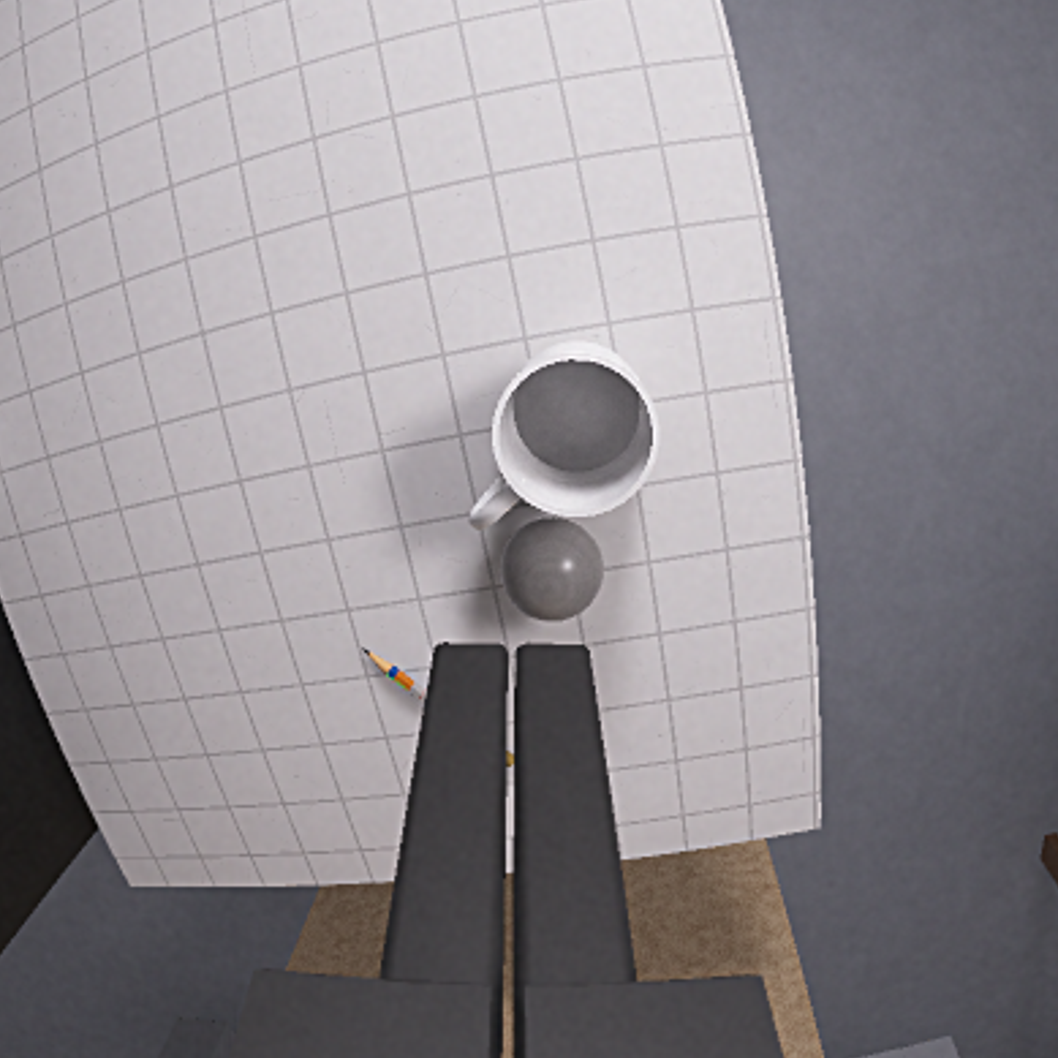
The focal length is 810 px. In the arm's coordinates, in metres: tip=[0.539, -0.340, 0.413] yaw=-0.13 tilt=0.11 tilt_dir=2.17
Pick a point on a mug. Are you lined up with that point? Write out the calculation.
Mug: at (569, 436)
Spot straight below the gripper: (559, 409)
Offset right in the picture: about 0.005 m
Offset up in the picture: about -0.015 m
Picture right, in the arm's axes = (cos(yaw), sin(yaw)) = (cos(-0.13), sin(-0.13)) = (0.992, -0.130)
Picture up, in the arm's axes = (-sin(yaw), cos(yaw)) = (0.130, 0.992)
Move = offset right * picture right + offset up * picture up = 0.005 * (0.992, -0.130) + (-0.015) * (0.130, 0.992) = (0.003, -0.016) m
New position = tip + move = (0.539, -0.340) + (0.003, -0.016) = (0.542, -0.356) m
Distance to move = sqrt(0.003^2 + (-0.016)^2) = 0.016 m
Lined up (within 0.02 m)? 0.016 < 0.02, so yes
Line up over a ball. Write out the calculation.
Ball: at (550, 569)
Spot straight below the gripper: (559, 409)
Offset right in the picture: about -0.002 m
Offset up in the picture: about -0.075 m
Picture right, in the arm's axes = (cos(yaw), sin(yaw)) = (cos(-0.13), sin(-0.13)) = (0.992, -0.130)
Picture up, in the arm's axes = (-sin(yaw), cos(yaw)) = (0.130, 0.992)
Move = offset right * picture right + offset up * picture up = -0.002 * (0.992, -0.130) + (-0.075) * (0.130, 0.992) = (-0.012, -0.074) m
New position = tip + move = (0.539, -0.340) + (-0.012, -0.074) = (0.527, -0.414) m
Distance to move = sqrt((-0.012)^2 + (-0.074)^2) = 0.075 m
Already lined up (within 0.02 m)? 0.075 >= 0.02, so no
